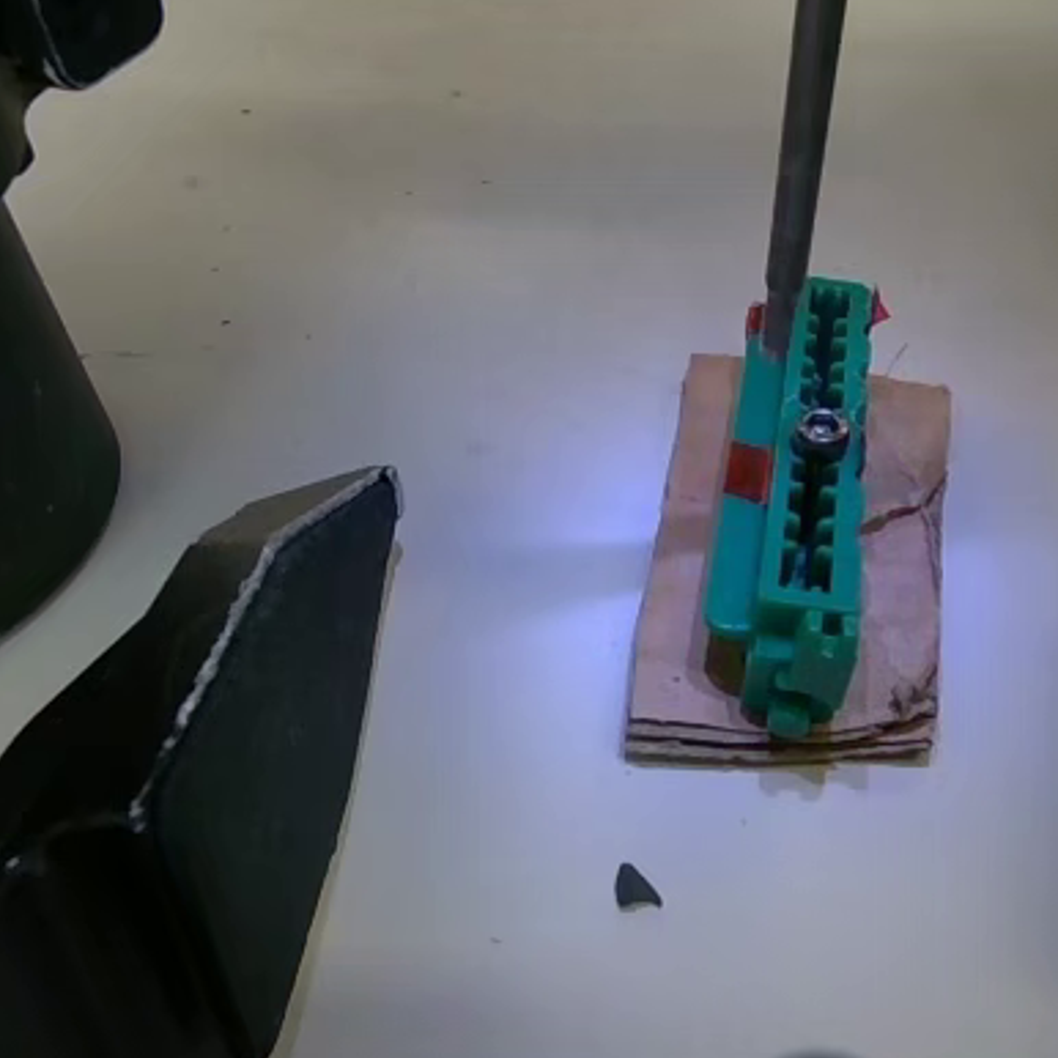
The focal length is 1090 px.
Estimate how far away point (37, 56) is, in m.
0.070
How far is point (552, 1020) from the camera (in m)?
0.079
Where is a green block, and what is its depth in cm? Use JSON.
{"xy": [785, 555], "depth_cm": 9.0}
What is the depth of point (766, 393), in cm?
10.5
